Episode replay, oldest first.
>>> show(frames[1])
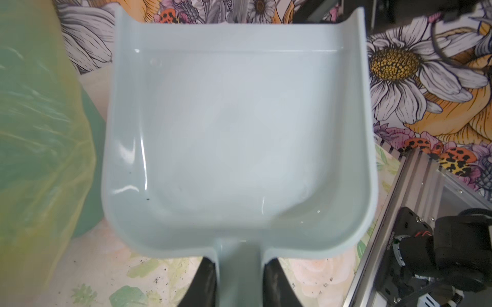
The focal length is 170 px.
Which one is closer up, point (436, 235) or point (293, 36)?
Point (293, 36)
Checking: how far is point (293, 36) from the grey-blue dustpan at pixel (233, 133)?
Roughly 2.4 inches
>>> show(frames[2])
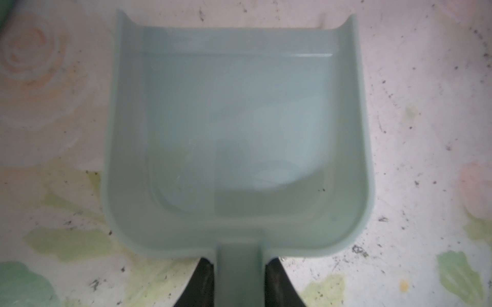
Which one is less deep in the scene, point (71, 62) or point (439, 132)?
Point (71, 62)
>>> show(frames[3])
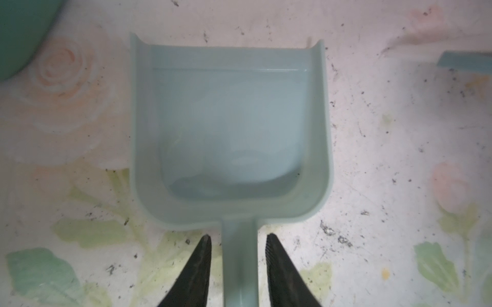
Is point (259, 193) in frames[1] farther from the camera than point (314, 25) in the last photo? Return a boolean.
False
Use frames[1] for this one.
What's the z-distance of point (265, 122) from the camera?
Roughly 3.8 inches
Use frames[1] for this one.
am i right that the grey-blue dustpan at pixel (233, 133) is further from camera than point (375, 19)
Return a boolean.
False
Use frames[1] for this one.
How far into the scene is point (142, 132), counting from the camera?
Roughly 3.8 inches
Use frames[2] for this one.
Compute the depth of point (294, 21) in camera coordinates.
Roughly 4.4 inches
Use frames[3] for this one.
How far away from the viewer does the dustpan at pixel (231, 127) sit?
Roughly 4.9 inches
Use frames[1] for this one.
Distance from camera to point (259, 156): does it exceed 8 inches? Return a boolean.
False
